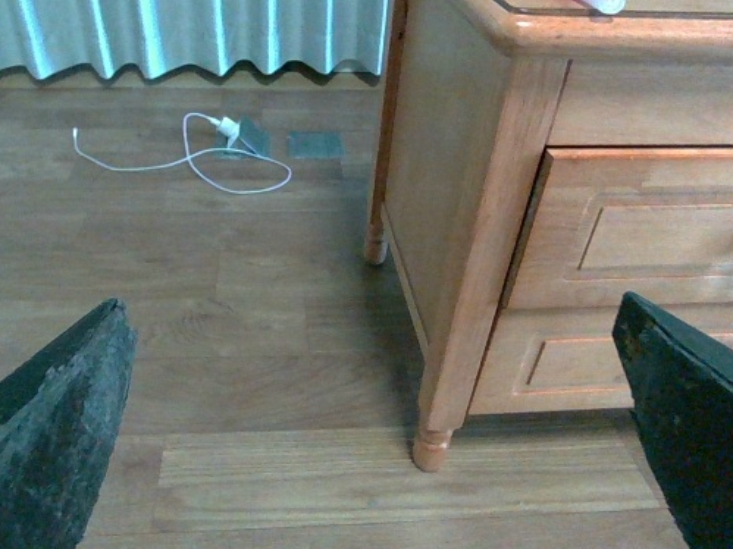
(1) Forward distance along the gripper's pointing direction, fingertips to the drawer seen at (654, 222)?
Solution: 30.3 centimeters.
(2) What's the sideways correction so the jaws line up with the drawer seen at (654, 222)?
Solution: Right by 25.7 centimeters.
